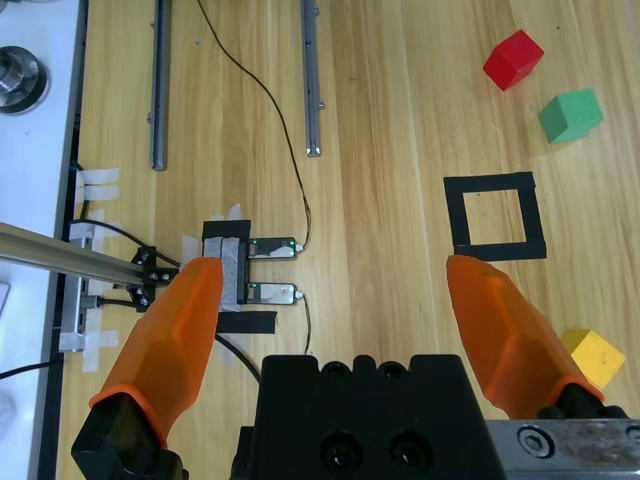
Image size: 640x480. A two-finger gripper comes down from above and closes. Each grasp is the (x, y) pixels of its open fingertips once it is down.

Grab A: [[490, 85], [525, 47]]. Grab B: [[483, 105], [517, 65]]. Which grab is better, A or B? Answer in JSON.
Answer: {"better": "A", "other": "finger_hits_object"}

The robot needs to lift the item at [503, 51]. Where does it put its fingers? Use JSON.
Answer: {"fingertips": [[481, 50], [524, 94]]}

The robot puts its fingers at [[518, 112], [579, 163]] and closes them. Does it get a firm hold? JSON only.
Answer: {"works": false, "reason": "slips"}

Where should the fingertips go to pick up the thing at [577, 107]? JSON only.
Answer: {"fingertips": [[534, 97], [595, 146]]}

